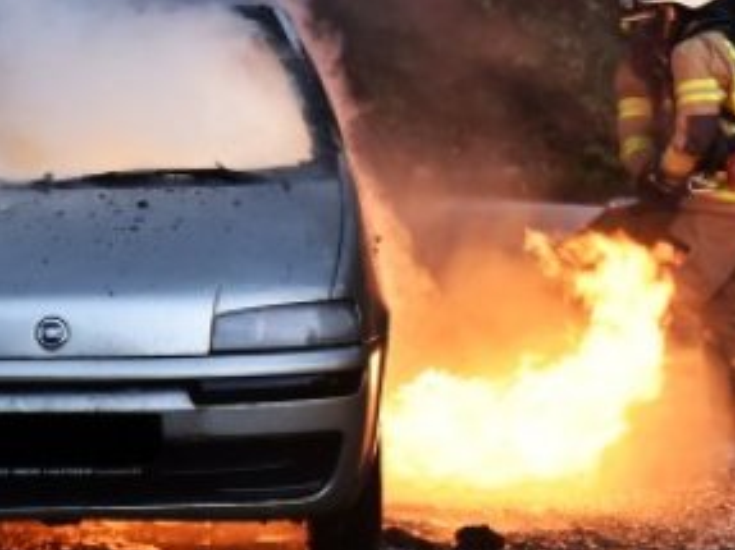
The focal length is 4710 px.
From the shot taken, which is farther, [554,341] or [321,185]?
[554,341]

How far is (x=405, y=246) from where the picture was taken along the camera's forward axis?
17651mm

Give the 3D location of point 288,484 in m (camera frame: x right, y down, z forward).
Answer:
(-0.18, 0.49, 10.97)

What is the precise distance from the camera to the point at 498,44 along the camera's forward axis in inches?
842

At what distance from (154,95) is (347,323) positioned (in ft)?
6.62

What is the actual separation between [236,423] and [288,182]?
144 centimetres

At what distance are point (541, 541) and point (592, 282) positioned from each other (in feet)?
13.9

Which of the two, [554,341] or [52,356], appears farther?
[554,341]

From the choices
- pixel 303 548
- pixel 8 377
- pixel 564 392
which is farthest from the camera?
pixel 564 392

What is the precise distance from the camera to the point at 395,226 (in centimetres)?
1755

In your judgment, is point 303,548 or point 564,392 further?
point 564,392

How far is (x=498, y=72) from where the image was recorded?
71.2ft

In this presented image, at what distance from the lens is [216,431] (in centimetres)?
1077

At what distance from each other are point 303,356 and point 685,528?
264cm

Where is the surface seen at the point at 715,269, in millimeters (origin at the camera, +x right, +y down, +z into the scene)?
(1225, -19, 16665)

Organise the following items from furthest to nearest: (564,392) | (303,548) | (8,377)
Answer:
(564,392)
(303,548)
(8,377)

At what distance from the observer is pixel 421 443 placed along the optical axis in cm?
1506

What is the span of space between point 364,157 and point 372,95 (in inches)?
13.1

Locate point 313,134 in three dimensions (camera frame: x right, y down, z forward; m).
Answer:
(-0.15, -0.38, 12.76)

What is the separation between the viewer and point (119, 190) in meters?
12.1

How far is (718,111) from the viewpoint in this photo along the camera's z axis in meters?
16.3

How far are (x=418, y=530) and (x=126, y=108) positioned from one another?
1.43m

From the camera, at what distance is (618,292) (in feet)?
55.4
